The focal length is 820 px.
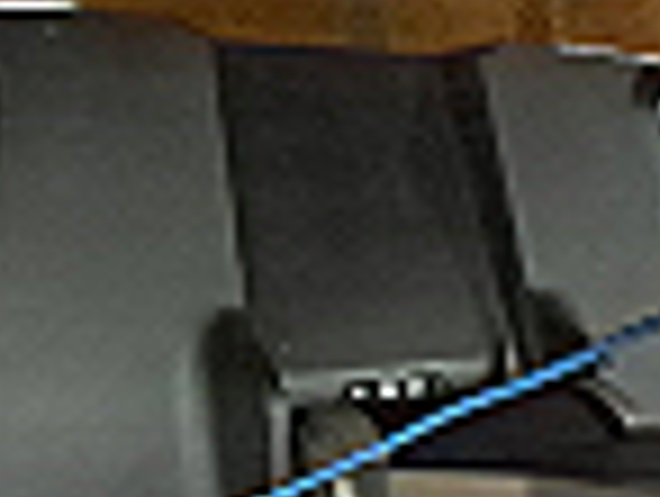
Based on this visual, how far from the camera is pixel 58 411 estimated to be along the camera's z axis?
399mm

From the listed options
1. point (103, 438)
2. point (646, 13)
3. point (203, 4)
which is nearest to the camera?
point (103, 438)

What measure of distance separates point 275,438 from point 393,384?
4.92 inches

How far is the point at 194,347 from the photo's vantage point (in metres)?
0.426

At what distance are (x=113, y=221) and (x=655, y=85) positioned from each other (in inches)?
16.43

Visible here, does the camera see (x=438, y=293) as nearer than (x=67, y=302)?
No

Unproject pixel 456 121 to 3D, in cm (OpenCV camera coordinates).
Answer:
(8.8, -8.8, 57.5)

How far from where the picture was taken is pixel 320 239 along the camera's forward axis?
20.01 inches

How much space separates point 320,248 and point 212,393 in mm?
129

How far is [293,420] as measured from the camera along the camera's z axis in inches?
15.61

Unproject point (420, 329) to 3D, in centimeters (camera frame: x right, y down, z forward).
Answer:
(5.7, 5.1, 51.4)

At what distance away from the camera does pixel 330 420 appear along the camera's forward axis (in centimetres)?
38.4

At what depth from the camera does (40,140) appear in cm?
43.5

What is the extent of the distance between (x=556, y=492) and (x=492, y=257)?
0.290 metres

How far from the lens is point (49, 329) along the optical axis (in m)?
0.409

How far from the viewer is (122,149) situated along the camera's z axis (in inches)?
17.68

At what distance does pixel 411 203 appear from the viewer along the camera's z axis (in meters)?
0.548

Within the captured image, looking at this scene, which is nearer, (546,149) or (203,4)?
(546,149)

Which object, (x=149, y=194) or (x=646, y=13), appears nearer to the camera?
(x=149, y=194)

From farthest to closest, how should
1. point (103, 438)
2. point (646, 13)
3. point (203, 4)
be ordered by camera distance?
1. point (646, 13)
2. point (203, 4)
3. point (103, 438)

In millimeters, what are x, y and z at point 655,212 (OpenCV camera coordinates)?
(231, -25, 588)

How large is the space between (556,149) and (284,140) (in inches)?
7.42

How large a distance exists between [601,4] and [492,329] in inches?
24.63
